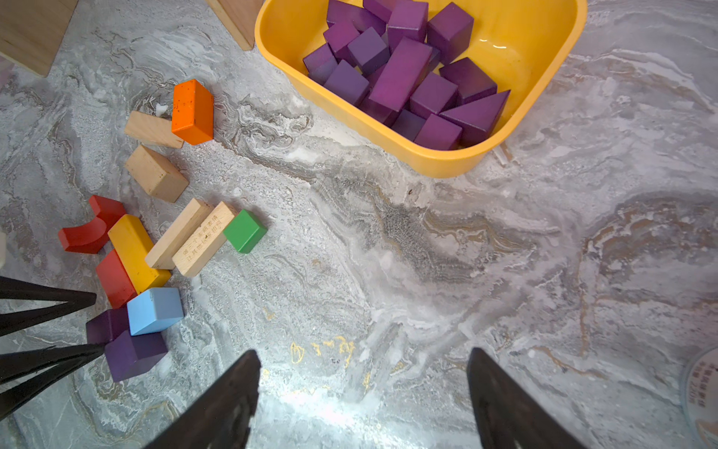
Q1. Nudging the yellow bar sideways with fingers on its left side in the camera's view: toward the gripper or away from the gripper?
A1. toward the gripper

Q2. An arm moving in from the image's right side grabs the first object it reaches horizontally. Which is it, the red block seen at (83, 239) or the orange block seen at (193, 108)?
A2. the orange block

